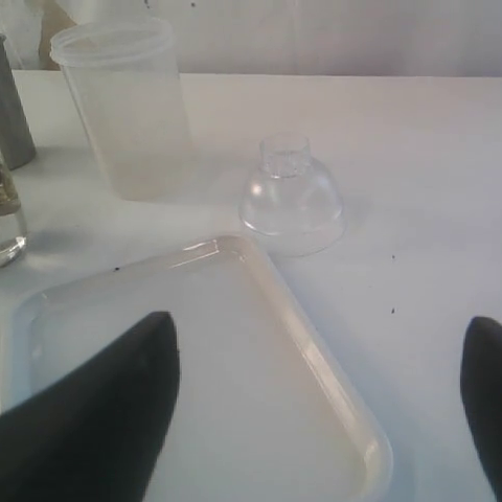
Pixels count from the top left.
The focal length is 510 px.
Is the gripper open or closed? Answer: The gripper is open, with its two dark fingers spread apart.
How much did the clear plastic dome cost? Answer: The photo can't show what the clear plastic dome cost, so I can't tell.
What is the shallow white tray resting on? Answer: The shallow white tray is resting on a pale tabletop.
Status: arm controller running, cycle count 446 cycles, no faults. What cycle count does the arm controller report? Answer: The arm controller reports a cycle count of 446 cycles.
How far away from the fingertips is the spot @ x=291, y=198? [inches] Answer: 11.2 inches
